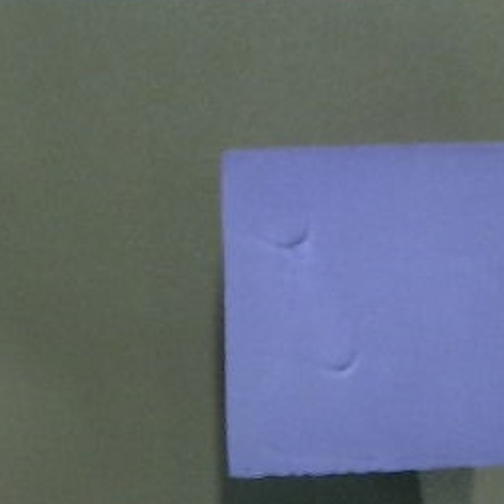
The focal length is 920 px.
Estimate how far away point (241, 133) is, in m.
0.228
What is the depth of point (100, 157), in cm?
22.6
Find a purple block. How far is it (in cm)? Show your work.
Location: (389, 306)
Endpoints: (381, 145), (390, 469)
Apparent size = sqrt((390 - 381)^2 + (469 - 145)^2) = 324 px
Actual size: about 6.0 cm
Distance from the camera = focal length * actual size / apparent size = 920 * 6.0 / 324 = 17.0 cm
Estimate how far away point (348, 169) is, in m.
0.169
